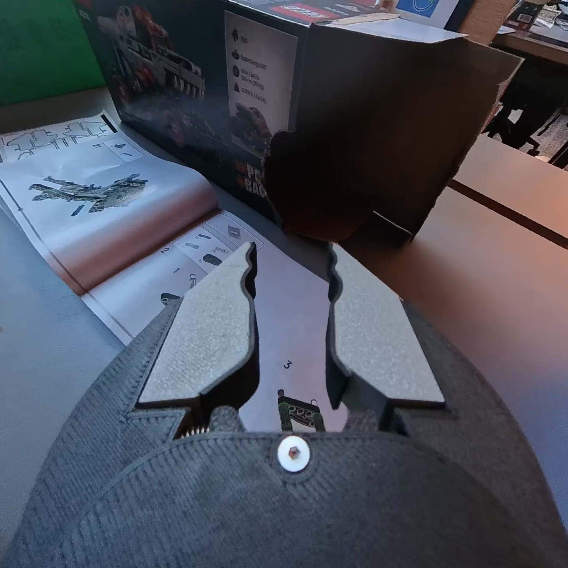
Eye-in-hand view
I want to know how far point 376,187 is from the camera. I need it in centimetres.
~24.4 cm

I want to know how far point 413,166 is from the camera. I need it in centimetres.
~20.7 cm

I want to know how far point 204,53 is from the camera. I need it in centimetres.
~17.3 cm

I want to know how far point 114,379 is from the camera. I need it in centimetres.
~7.0 cm

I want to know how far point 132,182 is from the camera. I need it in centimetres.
~22.9 cm

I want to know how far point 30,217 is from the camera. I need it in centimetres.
~20.5 cm

